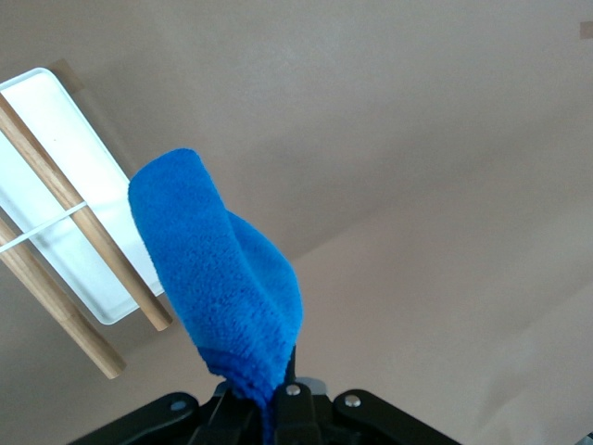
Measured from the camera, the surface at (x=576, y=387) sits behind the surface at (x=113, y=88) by 29.4 cm.
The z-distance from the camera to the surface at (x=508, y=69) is 49.8 cm.
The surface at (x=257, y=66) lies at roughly 39.2 cm from the camera.
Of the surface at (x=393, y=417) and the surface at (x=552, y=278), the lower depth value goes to the surface at (x=393, y=417).
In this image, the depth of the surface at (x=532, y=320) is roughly 58.5 cm.
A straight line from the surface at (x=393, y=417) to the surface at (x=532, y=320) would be 61.0 cm long.
